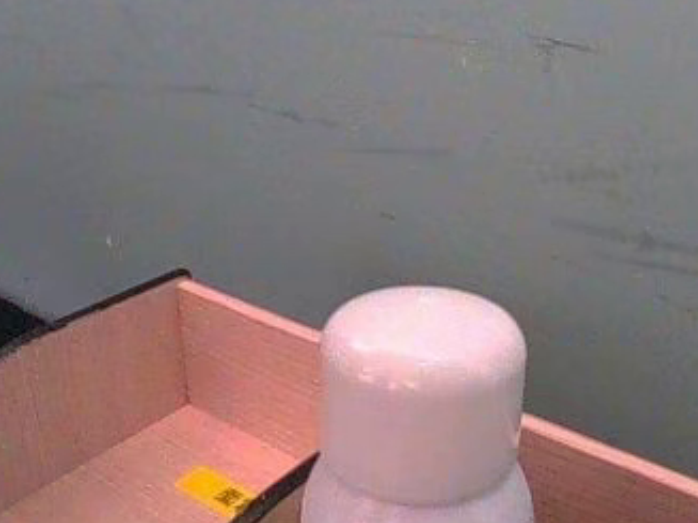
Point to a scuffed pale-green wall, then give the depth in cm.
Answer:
(596, 56), 27.1 cm

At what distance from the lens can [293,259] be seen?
15.61 inches

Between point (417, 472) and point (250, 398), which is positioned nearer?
point (417, 472)

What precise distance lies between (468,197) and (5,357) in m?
0.172

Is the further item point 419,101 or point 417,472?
point 419,101

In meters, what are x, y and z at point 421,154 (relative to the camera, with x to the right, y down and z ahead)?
(0.028, -0.041, 0.329)

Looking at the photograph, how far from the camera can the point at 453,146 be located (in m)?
0.318

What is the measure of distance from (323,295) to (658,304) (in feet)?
0.522

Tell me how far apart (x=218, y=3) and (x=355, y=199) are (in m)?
0.106

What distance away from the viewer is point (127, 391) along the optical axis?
0.306m

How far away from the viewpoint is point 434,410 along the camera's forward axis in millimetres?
118

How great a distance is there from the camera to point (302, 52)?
35.2cm

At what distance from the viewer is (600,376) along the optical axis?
308mm

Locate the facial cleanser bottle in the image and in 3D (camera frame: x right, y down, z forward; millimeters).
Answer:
(419, 502), at (11, 36, 124)

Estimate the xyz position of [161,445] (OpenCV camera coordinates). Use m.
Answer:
(-0.069, 0.068, 0.309)

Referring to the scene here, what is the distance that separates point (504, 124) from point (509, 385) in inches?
7.59

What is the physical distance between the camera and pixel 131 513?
0.901ft

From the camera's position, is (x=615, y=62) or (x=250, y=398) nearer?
(x=615, y=62)

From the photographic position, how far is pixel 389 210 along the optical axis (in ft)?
1.145
